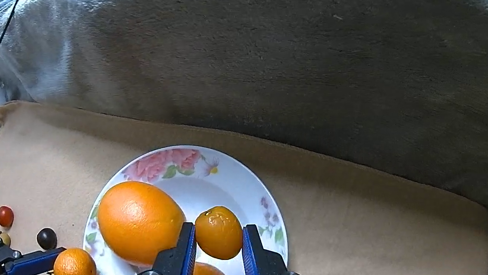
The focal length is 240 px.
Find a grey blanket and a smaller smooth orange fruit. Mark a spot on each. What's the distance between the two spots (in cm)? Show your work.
Grey blanket: pixel (274, 38), depth ≈ 10.8 cm
Smaller smooth orange fruit: pixel (219, 236), depth ≈ 11.3 cm
Difference across the image ≈ 10.2 cm
Depth difference = 11.3 − 10.8 = 0.5 cm
Total distance = √(difference across the image² + depth difference²) = √(10.2² + 0.5²) = 10.2 cm
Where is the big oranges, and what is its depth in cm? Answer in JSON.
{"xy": [140, 222], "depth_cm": 16.0}
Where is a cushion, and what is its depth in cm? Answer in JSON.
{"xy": [353, 236], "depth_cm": 17.2}
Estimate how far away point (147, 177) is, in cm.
21.8
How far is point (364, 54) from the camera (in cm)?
9.3
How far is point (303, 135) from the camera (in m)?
0.18
